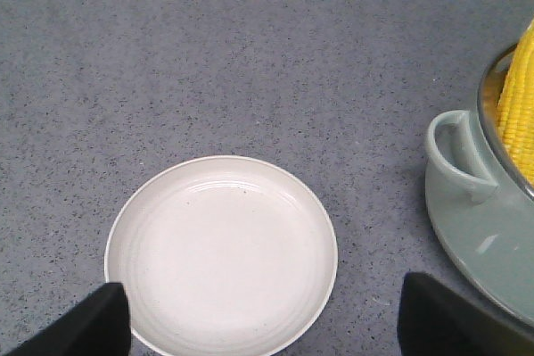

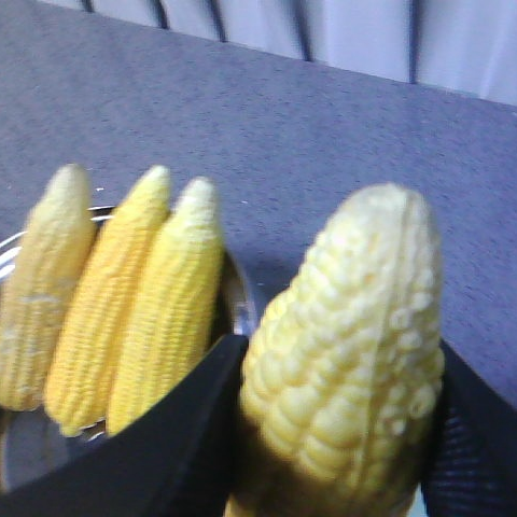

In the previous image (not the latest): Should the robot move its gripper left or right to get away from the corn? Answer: left
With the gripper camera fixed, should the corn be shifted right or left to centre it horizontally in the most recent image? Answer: left
